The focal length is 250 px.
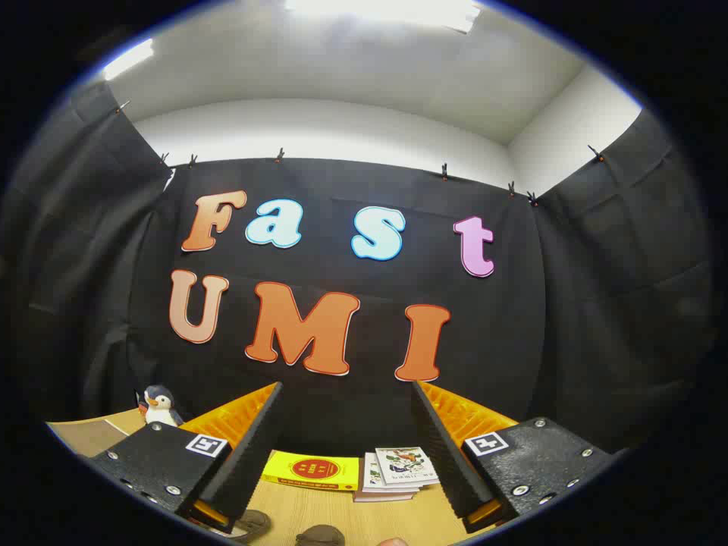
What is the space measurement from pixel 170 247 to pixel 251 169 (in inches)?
24.91

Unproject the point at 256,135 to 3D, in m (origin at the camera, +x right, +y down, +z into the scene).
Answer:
(-0.788, -1.208, 1.482)

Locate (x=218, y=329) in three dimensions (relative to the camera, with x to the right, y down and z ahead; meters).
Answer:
(-0.553, 0.244, 0.812)

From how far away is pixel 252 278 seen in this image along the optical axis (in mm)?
889

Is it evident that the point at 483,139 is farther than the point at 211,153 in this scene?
Yes

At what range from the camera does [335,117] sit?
1.64 metres

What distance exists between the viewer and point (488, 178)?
1.60 m

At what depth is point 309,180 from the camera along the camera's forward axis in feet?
3.55

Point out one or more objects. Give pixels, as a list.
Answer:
- tabletop [382,519]

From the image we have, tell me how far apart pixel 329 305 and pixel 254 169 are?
3.082 ft

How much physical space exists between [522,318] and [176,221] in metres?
1.74

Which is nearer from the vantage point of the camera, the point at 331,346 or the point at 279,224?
the point at 331,346

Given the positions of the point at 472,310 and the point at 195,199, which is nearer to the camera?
the point at 472,310

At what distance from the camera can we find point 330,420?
2.359 feet

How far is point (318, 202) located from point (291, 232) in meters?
0.20

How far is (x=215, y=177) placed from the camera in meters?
1.13

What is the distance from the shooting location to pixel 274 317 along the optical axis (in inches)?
32.82

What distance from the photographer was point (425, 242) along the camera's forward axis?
979 millimetres
